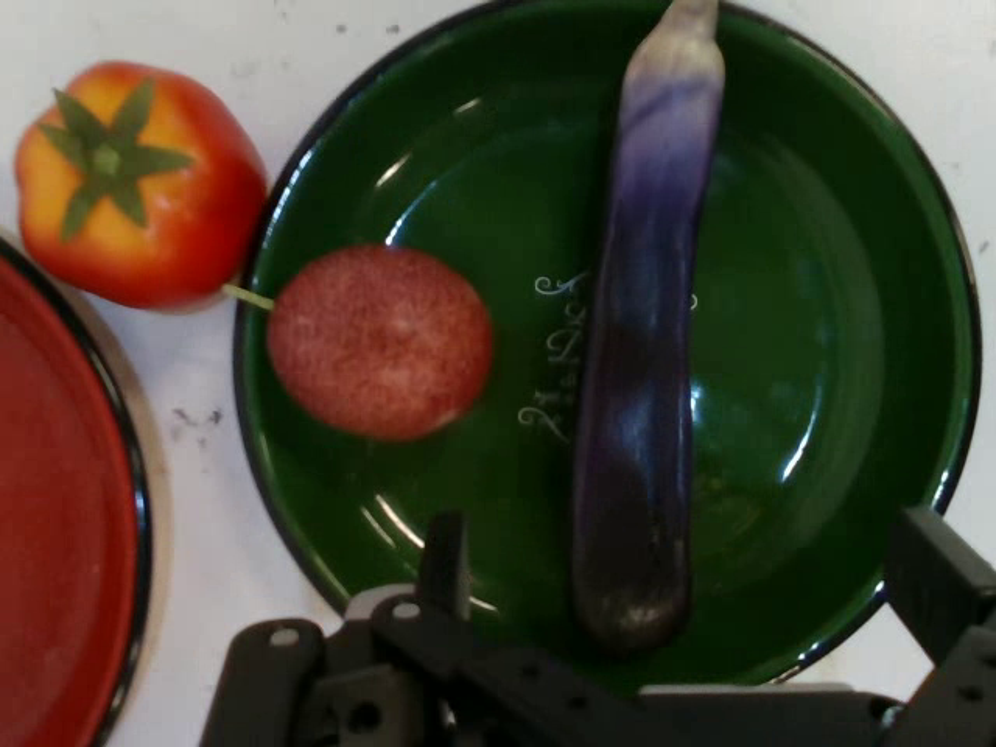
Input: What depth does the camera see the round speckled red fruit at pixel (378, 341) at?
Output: ~26.4 cm
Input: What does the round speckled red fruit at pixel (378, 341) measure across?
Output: ~6.6 cm
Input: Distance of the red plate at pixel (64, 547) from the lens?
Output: ~32.5 cm
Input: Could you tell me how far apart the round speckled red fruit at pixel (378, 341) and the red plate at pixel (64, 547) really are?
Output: ~14.7 cm
